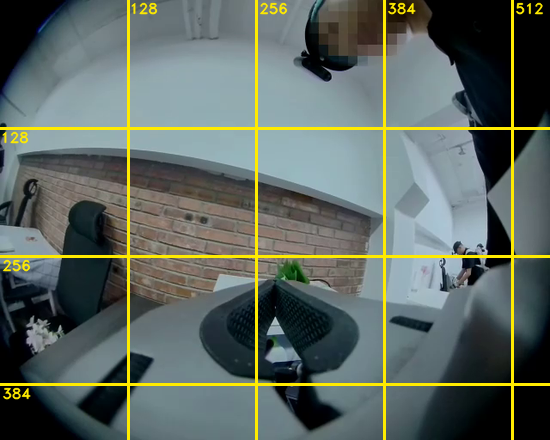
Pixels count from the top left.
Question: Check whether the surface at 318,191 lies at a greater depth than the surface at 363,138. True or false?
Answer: False

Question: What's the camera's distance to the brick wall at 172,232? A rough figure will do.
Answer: ~49 cm

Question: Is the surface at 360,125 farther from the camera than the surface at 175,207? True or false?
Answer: True

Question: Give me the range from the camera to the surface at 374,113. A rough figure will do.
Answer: ~86 cm

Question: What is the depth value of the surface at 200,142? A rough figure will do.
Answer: ~43 cm

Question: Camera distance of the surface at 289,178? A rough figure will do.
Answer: ~52 cm

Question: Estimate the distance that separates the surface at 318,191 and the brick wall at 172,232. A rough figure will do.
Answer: ~68 cm

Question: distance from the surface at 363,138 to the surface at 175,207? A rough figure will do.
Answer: ~120 cm

